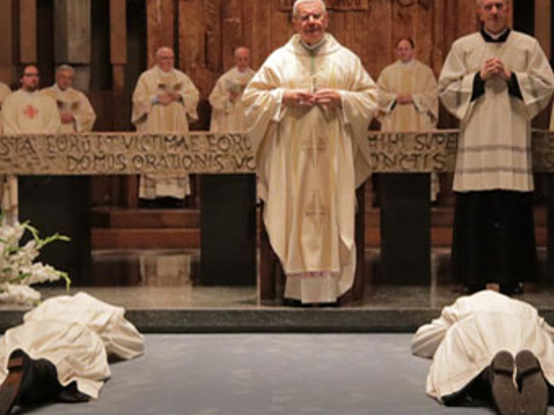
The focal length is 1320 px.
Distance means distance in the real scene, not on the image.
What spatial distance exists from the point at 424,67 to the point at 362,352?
7366mm

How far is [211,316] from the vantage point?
6.96m

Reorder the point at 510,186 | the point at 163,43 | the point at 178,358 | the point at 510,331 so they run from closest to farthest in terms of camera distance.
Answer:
the point at 510,331 → the point at 178,358 → the point at 510,186 → the point at 163,43

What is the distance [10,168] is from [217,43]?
19.8 ft

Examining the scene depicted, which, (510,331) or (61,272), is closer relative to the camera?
(510,331)

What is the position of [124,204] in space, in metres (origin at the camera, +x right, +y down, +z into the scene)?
(-1.54, -0.03, 13.43)

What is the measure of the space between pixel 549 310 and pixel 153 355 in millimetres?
2071

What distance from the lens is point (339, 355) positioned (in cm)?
617

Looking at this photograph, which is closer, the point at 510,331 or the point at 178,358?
the point at 510,331

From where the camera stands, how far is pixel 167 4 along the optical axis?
13.8m

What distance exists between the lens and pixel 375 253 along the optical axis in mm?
9905

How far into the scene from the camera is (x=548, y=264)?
8.65 metres

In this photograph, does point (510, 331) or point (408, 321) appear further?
point (408, 321)

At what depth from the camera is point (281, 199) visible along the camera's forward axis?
7.07 m

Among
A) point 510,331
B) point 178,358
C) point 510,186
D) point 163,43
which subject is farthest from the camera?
point 163,43

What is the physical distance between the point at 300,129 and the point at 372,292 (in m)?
1.16

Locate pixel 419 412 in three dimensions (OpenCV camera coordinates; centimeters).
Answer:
(52, 75, 483)

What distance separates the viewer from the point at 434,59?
539 inches

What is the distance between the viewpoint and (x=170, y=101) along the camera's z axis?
13.1 m

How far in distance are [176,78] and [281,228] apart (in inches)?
253

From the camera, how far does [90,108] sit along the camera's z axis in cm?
1330

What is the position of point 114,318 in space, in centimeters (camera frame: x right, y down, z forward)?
(-74, 51, 605)

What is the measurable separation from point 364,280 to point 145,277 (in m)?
1.80
